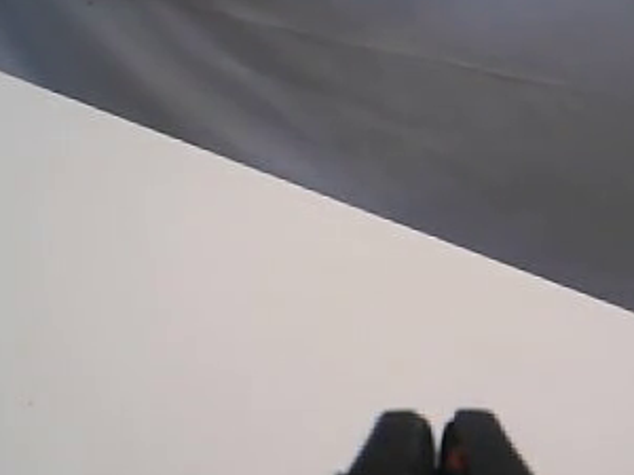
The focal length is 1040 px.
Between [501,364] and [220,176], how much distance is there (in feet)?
0.784

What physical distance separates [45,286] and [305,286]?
148mm

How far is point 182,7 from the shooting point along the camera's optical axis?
1.347 m

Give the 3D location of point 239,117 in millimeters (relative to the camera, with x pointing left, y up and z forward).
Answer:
(102, 162, 1418)

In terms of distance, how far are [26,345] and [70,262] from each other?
7.2 cm

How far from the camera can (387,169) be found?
1.391 metres

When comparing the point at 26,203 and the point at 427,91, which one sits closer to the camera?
the point at 26,203

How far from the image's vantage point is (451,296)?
0.638 metres

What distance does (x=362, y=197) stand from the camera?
1.421 metres

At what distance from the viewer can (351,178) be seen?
4.636 ft

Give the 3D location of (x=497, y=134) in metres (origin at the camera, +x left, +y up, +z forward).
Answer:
(-0.232, 0.134, 1.328)

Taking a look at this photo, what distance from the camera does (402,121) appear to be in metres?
1.359

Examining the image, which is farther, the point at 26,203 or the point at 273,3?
the point at 273,3

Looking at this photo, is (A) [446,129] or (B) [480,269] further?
(A) [446,129]

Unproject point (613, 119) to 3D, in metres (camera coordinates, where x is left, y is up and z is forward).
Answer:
(-0.365, 0.146, 1.258)

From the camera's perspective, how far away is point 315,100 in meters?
1.377

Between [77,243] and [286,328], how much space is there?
0.140 meters

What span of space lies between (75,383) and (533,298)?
0.278 metres

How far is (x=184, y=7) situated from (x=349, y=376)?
87.3cm

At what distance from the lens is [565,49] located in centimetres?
123.3

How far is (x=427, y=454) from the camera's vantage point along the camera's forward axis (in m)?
0.103
